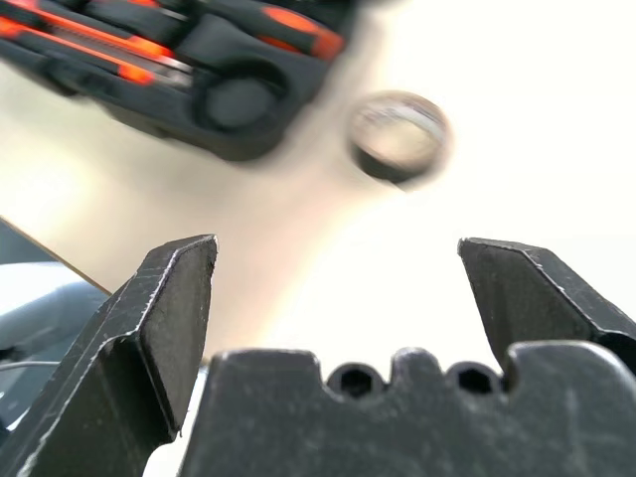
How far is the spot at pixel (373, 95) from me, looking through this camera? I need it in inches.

9 in

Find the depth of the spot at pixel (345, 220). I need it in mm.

208 mm

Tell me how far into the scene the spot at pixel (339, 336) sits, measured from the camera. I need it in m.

0.19 m

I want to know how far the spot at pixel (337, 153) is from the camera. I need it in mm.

223 mm

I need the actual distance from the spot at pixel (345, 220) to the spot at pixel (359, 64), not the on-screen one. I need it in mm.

110 mm

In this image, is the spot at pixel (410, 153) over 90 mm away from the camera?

Yes

